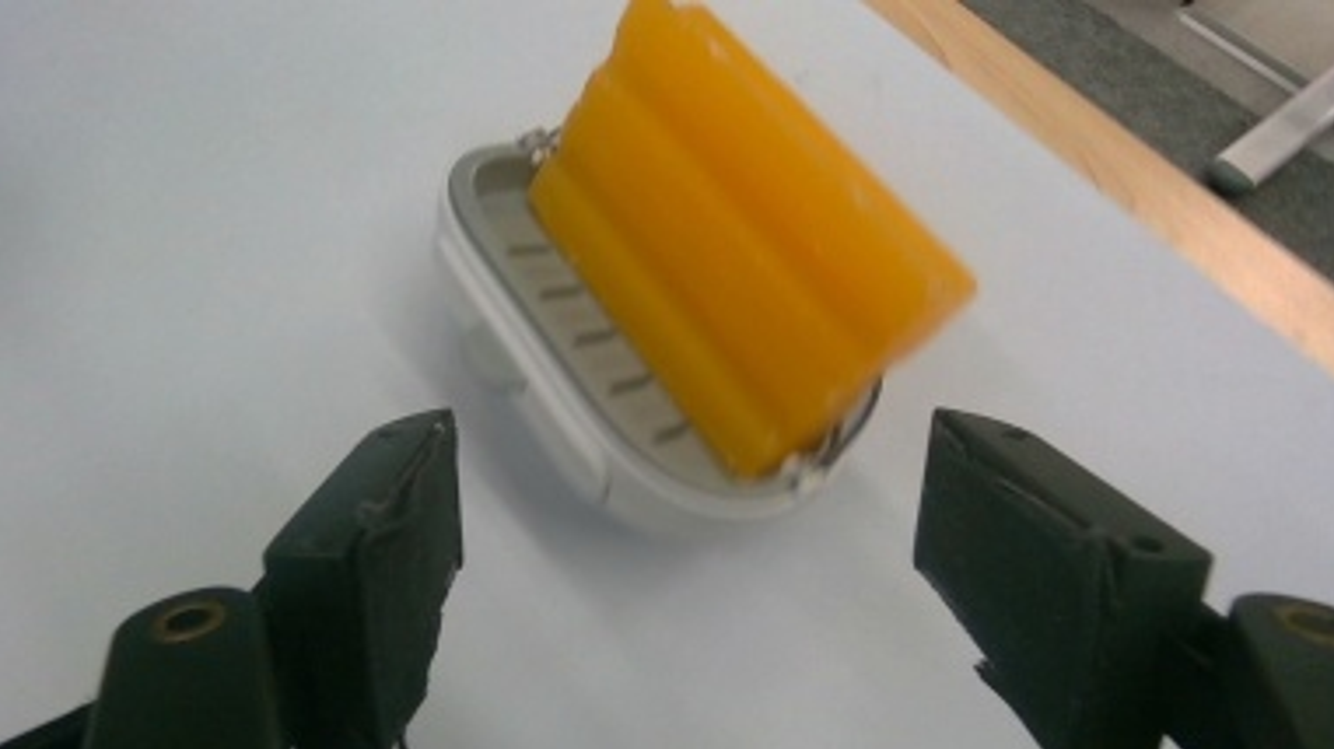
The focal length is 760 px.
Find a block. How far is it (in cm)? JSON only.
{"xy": [744, 264], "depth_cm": 18.5}
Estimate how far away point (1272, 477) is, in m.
0.244
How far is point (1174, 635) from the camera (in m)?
0.068
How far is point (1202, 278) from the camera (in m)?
0.275
